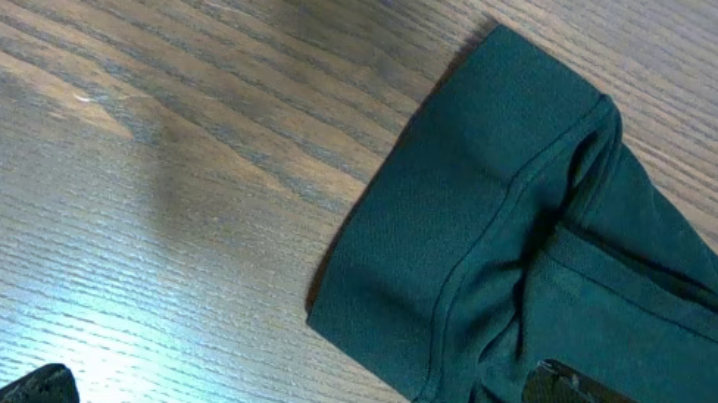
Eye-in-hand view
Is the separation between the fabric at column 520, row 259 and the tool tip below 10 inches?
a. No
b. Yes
b
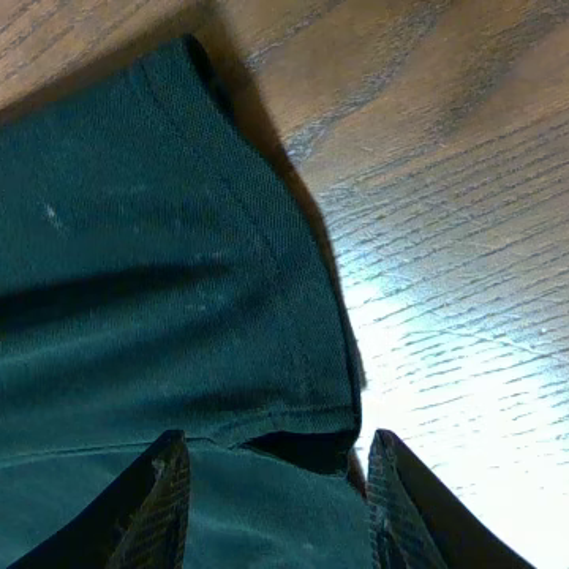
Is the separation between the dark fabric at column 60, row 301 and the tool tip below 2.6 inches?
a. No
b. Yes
a
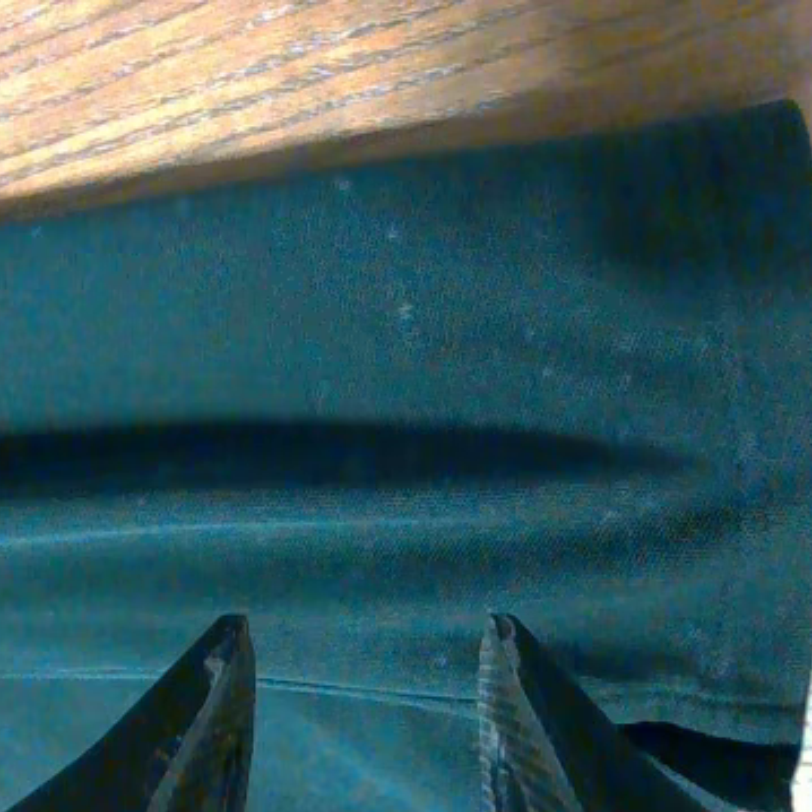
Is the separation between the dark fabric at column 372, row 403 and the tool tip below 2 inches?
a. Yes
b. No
b
